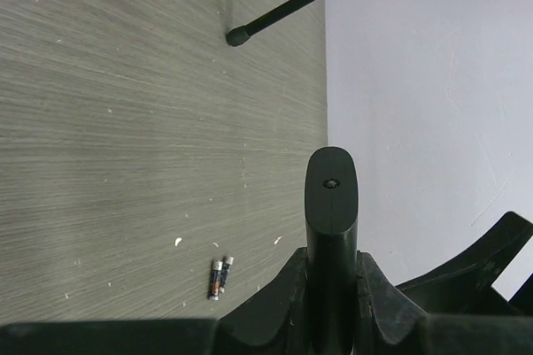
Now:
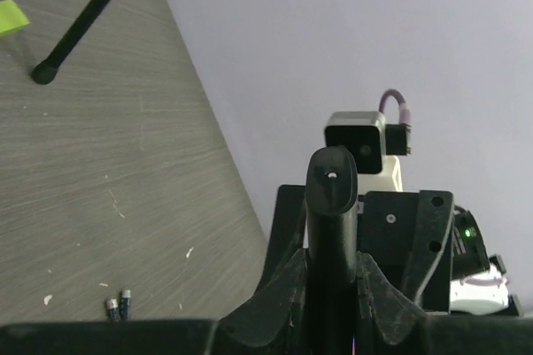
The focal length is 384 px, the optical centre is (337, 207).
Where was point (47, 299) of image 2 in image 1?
[177, 241]
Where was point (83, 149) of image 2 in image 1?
[238, 113]
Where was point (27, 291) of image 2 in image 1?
[169, 227]
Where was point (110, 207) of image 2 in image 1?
[240, 174]
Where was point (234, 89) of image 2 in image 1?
[353, 102]
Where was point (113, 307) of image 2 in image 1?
[218, 269]
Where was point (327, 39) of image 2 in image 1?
[459, 86]
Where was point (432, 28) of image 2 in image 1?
out of view
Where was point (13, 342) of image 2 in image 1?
on the gripper
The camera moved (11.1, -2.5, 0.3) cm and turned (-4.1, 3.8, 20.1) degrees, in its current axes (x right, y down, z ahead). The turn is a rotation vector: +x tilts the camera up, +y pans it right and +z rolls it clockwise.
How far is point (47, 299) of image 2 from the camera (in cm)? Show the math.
Same point in image 1: (177, 241)
Lens distortion: small
Corrected for the turn = (177, 241) rotated by (4.1, -3.8, -20.1) degrees = (166, 273)
Parallax in x = 166 - 47 = 119 px
Pixels from centre = 166 - 337 = -171 px
Depth = (focal length · move right - pixels from centre · move ahead) / parallax = (384 · 11.1 - (-171) · 0.3) / 119 = (4262.4 - (-51.3)) / 119 = 4313.7 / 119 = 36.2 cm
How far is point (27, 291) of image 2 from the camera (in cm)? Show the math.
Same point in image 1: (169, 227)
Lens distortion: small
Corrected for the turn = (169, 227) rotated by (4.1, -3.8, -20.1) degrees = (152, 263)
Parallax in x = 152 - 27 = 125 px
Pixels from centre = 152 - 337 = -185 px
Depth = (focal length · move right - pixels from centre · move ahead) / parallax = (384 · 11.1 - (-185) · 0.3) / 125 = (4262.4 - (-55.5)) / 125 = 4317.9 / 125 = 34.5 cm
